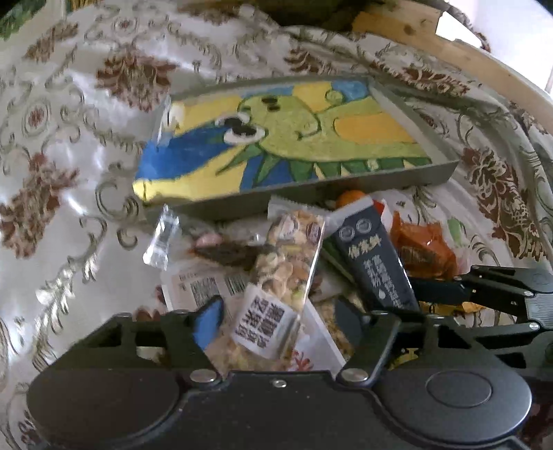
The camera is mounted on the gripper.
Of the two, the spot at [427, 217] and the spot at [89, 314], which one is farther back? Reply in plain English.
Measured from the camera, the farther of the spot at [427, 217] and the spot at [89, 314] is the spot at [427, 217].
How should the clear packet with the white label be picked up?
Grip it gently around the middle and lift slowly so the thin plastic doesn't tear.
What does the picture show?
A black gripper reaches toward a pile of packets and other small items on a floral cloth, in front of a colorful cartoon-like picture with a gray border.
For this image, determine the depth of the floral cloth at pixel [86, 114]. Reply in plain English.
In camera coordinates, the floral cloth at pixel [86, 114] has a depth of 0.281 meters.
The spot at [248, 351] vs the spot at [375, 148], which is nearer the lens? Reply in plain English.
Of the spot at [248, 351] and the spot at [375, 148], the one in front from the camera's view is the spot at [248, 351].
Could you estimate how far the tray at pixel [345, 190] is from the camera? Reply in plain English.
The tray at pixel [345, 190] appears at a camera distance of 0.236 meters.
